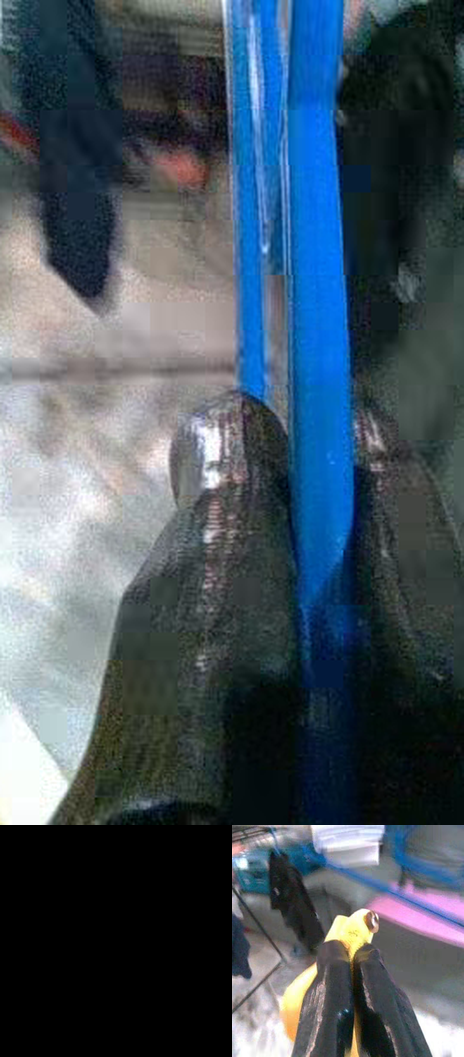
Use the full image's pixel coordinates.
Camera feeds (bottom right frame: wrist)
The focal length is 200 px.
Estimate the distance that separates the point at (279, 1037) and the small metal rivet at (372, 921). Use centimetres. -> around 98.3 centimetres
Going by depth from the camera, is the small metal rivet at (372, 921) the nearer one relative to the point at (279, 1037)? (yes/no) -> yes
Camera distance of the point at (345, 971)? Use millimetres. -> around 69 millimetres
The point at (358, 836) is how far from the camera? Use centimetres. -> around 98.8 centimetres
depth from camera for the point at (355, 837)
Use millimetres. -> around 990 millimetres
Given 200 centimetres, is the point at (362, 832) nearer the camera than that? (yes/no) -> yes
